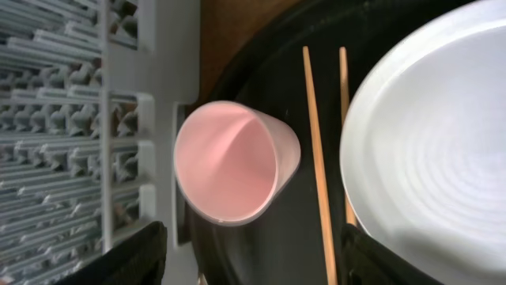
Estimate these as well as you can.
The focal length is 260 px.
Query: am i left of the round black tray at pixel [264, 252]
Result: yes
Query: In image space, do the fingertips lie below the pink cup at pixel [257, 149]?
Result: yes
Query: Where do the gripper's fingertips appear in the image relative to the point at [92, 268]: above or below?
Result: above
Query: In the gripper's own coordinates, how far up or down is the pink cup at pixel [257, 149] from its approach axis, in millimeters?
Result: down: 29 mm
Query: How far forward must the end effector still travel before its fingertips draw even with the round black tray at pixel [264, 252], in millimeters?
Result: 110 mm
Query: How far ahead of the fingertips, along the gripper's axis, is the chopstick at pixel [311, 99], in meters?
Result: 0.139 m
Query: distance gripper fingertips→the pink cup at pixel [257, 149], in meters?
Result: 0.136 m
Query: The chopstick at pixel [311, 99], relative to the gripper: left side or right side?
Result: right
